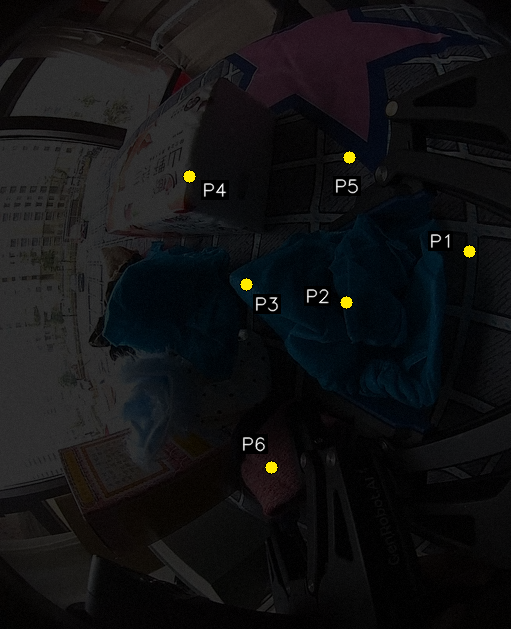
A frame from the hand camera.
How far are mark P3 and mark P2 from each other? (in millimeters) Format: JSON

{"result_mm": 36}

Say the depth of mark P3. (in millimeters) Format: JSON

{"result_mm": 88}

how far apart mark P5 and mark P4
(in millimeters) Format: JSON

{"result_mm": 86}

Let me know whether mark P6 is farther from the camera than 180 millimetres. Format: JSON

{"result": false}

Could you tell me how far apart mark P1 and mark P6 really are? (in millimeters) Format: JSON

{"result_mm": 142}

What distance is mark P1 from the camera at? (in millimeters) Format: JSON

{"result_mm": 79}

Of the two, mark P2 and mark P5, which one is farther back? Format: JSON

{"result": "mark P5"}

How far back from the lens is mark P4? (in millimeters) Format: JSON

{"result_mm": 100}

